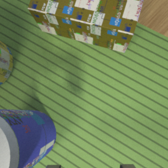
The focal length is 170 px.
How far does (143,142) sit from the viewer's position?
21.8 cm

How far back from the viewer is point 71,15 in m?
0.192

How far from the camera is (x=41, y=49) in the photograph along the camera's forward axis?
0.248 m

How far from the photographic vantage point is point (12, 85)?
24.2 cm

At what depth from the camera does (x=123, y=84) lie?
0.762 feet

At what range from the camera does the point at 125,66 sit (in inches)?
9.30

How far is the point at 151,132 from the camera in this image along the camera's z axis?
0.720ft

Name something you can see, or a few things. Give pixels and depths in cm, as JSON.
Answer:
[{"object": "box", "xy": [90, 8], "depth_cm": 19.2}]

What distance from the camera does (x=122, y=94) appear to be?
0.755 feet
